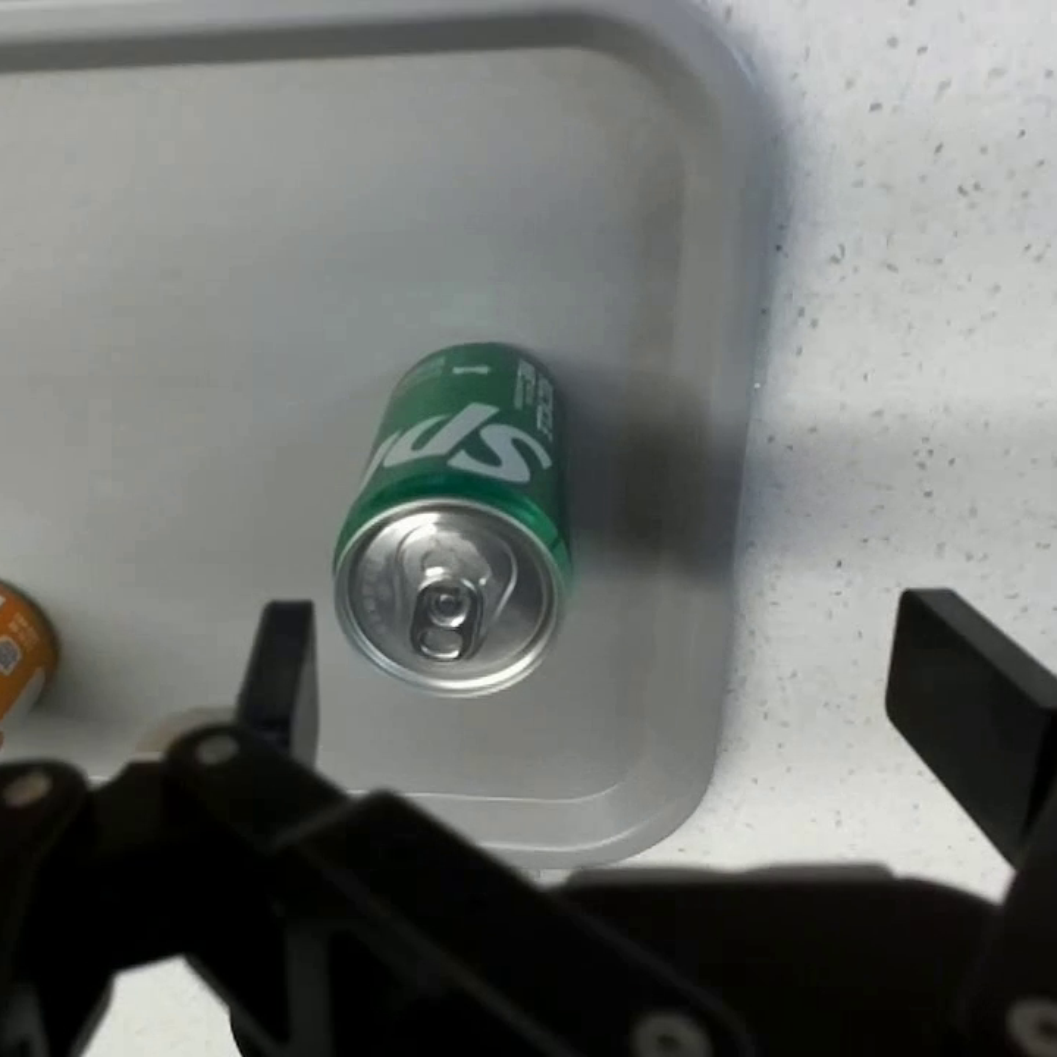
Can you tell whether the green can at pixel (455, 540) is broader than 3 inches? Write 1 for yes and 0 for no.

0

